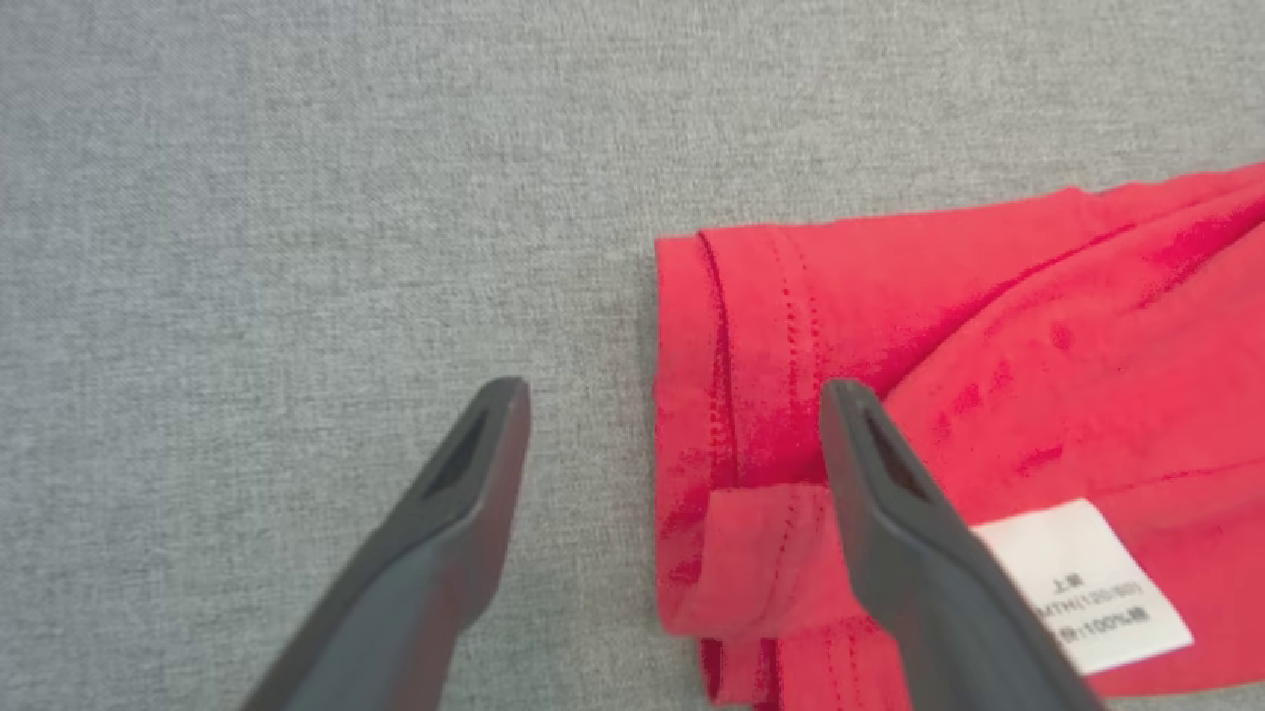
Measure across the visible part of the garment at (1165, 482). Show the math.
True span ≈ 11.6 cm
Edges: (1113, 189), (1203, 688)
Span in pixels = sqrt((1203 - 1113)^2 + (688 - 189)^2) = 507 px
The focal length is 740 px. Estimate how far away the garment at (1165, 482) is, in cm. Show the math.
Distance from the camera = focal length * true span / span in pixels = 740 * 11.6 / 507 = 16.9 cm
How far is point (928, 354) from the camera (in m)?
0.151
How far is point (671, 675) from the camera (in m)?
0.154
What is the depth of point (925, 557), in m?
0.076
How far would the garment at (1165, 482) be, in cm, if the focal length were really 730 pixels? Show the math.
Distance from the camera = focal length * true span / span in pixels = 730 * 11.6 / 507 = 16.7 cm
